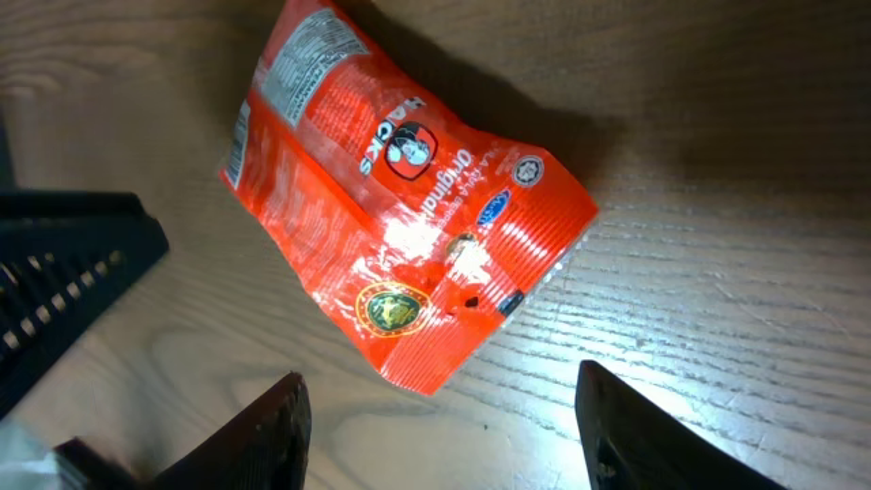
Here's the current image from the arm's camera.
Using pixel coordinates with the origin at the top-left corner, does the red pouch have a larger x value than the barcode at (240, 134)?
(A) yes
(B) no
A
Which way should the gripper move sideways to back away from the barcode, left or right, from the camera's view?
(A) left
(B) right
B
Ranking the objects by how close they appear to the image's bottom edge, closest first, does the barcode rank above the red pouch?
(A) yes
(B) no
B
